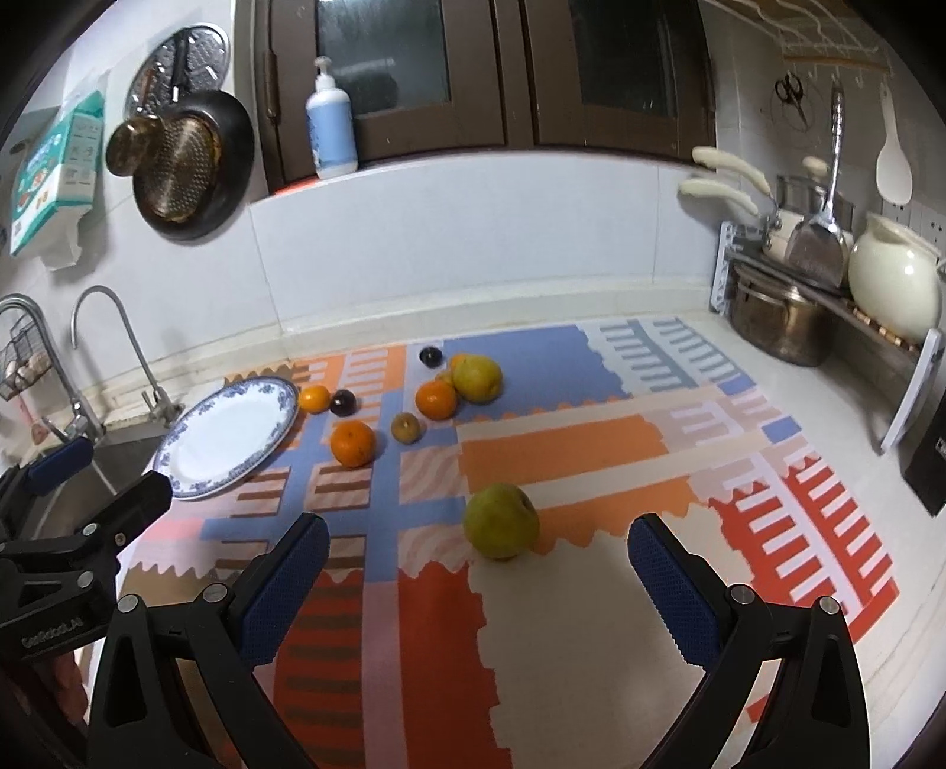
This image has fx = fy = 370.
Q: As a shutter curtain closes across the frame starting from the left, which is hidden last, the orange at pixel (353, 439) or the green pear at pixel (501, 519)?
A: the green pear
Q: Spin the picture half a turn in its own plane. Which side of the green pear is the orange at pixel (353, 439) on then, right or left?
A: right
